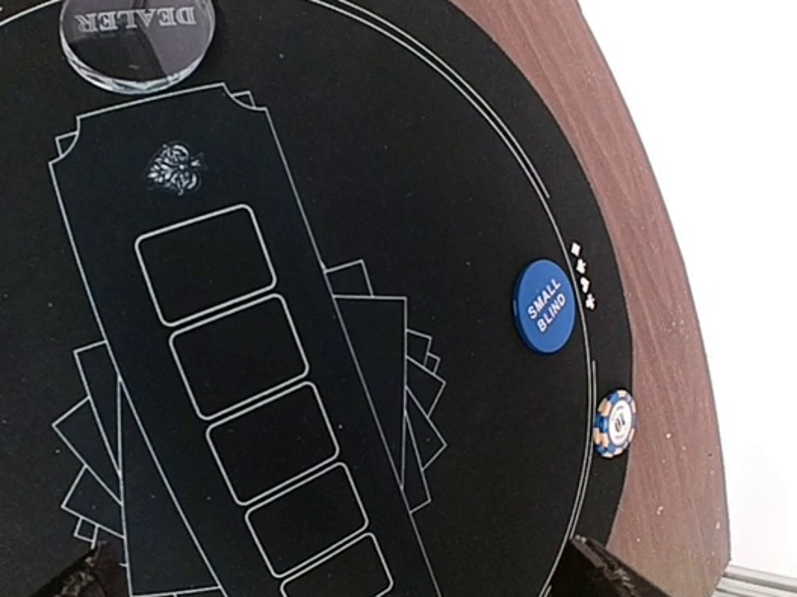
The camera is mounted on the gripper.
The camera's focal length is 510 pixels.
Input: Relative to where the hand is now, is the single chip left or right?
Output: right
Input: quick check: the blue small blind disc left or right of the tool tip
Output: right
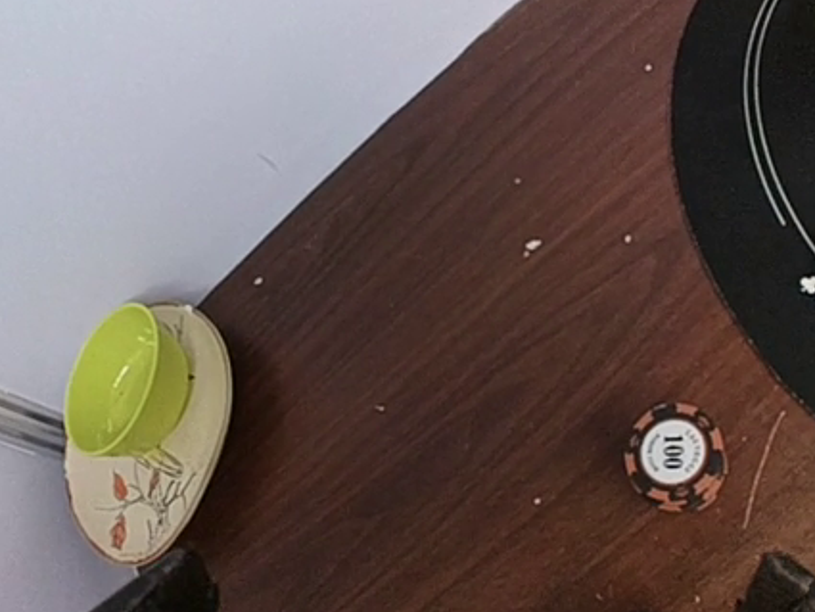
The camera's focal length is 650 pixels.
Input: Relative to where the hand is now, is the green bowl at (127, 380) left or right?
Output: left
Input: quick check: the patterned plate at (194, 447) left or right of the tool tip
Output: left
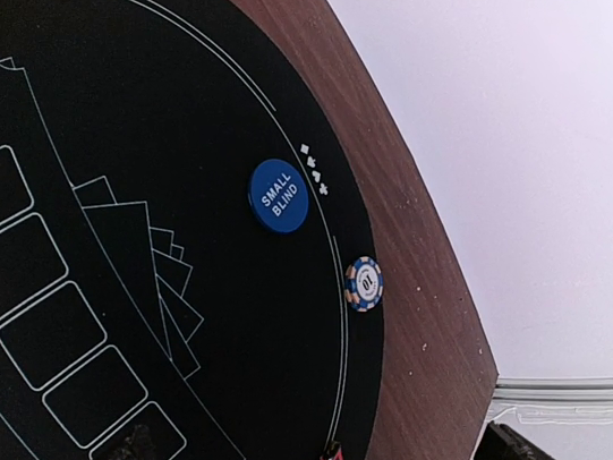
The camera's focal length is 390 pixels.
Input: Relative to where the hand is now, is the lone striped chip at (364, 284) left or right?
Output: right
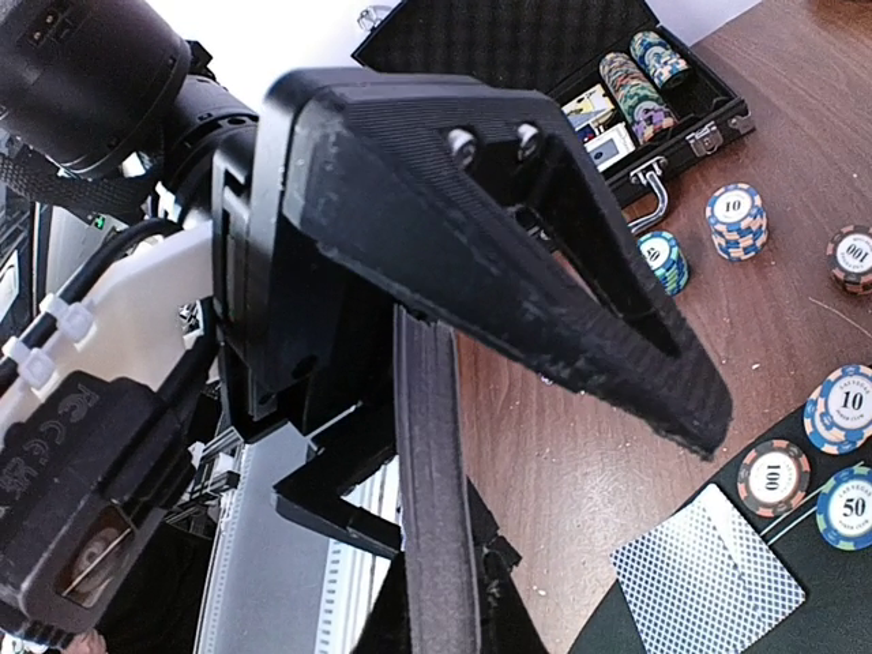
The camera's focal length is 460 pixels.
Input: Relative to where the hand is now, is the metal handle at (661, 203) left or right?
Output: right
